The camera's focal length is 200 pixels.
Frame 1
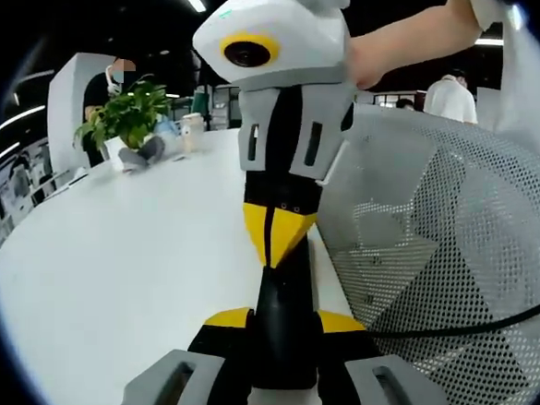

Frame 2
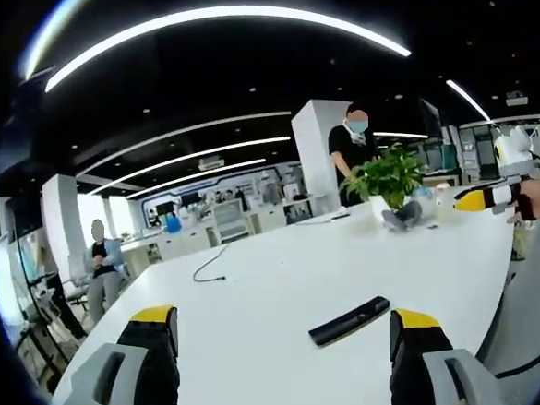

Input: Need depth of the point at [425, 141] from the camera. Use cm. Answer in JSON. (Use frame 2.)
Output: {"estimate_cm": 459.9}
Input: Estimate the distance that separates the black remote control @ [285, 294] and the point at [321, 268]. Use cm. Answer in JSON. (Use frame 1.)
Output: {"estimate_cm": 5.6}
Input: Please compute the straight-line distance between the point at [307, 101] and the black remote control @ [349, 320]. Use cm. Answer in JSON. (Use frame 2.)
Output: {"estimate_cm": 364.3}
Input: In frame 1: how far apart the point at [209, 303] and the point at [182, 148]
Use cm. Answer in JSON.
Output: {"estimate_cm": 59.8}
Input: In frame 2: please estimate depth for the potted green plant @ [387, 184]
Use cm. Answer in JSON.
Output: {"estimate_cm": 66.6}
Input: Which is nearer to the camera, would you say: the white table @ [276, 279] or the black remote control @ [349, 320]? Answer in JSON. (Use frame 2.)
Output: {"estimate": "black remote control"}
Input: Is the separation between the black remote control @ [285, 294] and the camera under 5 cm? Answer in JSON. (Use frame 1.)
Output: {"estimate": false}
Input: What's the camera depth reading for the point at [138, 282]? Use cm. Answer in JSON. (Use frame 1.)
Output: {"estimate_cm": 14.6}
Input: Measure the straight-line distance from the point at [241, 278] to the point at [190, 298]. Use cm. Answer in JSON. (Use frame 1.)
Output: {"estimate_cm": 4.8}
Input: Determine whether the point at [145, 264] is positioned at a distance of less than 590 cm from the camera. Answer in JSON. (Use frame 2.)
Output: {"estimate": true}
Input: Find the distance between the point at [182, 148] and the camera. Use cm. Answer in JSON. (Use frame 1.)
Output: {"estimate_cm": 60.5}
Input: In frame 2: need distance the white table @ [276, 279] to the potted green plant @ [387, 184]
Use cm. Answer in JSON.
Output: {"estimate_cm": 55.1}
